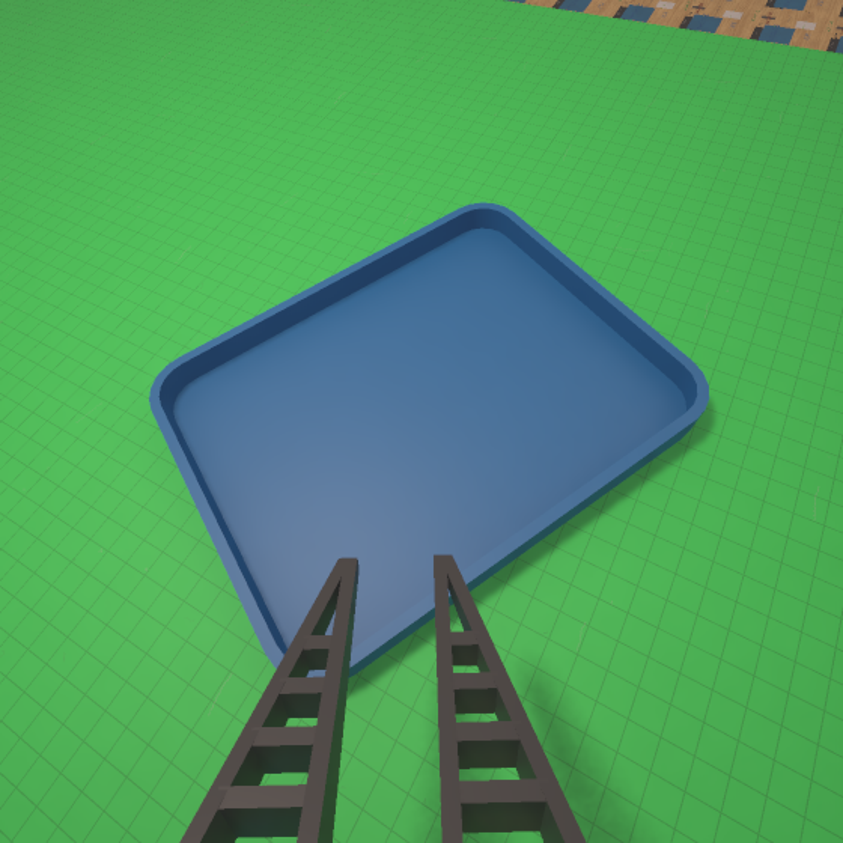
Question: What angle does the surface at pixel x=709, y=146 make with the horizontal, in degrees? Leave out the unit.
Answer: 0

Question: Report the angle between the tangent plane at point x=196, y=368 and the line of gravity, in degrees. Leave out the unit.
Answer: 2

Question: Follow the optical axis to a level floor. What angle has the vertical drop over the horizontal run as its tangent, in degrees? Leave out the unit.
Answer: 60

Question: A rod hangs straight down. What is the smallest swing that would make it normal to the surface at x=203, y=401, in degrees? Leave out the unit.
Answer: 0

